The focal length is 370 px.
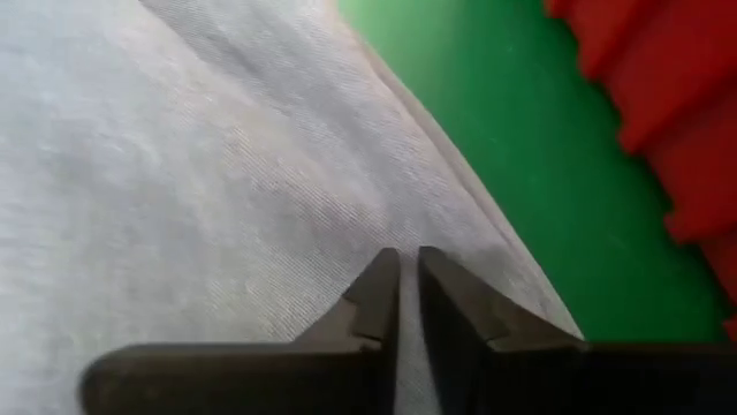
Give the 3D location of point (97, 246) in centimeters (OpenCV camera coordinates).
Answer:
(-9.2, 1.3, 12.5)

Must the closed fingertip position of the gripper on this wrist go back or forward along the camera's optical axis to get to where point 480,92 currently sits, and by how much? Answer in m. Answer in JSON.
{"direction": "forward", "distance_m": 0.032}

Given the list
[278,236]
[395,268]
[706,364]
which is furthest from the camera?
[278,236]

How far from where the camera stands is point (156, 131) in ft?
0.439

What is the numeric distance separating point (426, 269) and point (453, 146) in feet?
0.178

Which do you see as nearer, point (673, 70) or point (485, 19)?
point (673, 70)

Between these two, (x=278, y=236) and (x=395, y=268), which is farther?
(x=278, y=236)

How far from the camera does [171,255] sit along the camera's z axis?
0.123 m

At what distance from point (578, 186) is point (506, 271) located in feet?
0.135

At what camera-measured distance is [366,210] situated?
12.2 cm

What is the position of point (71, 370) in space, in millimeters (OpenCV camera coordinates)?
(-89, 48, 111)

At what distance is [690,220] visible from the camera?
0.368ft

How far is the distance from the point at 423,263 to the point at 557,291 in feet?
0.160

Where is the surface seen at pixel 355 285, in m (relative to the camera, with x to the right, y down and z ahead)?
(-0.003, 0.016, 0.080)

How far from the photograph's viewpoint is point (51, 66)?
14.3cm

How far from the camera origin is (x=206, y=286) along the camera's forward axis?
11.9 cm

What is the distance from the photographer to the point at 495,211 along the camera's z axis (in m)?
0.122

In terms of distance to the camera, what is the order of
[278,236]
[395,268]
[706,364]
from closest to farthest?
[706,364] < [395,268] < [278,236]

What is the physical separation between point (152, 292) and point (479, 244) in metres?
0.106

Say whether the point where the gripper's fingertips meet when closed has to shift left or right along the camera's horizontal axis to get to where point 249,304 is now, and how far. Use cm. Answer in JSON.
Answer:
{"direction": "left", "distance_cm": 4.8}

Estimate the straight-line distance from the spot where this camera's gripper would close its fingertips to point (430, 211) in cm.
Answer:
2.2

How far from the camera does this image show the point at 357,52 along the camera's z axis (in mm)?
136

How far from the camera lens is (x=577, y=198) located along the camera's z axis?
12.4 centimetres

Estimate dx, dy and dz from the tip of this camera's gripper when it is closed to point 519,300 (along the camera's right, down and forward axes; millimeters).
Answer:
(34, 9, 2)

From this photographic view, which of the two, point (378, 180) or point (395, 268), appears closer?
point (395, 268)

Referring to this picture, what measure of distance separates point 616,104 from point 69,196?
0.648 feet
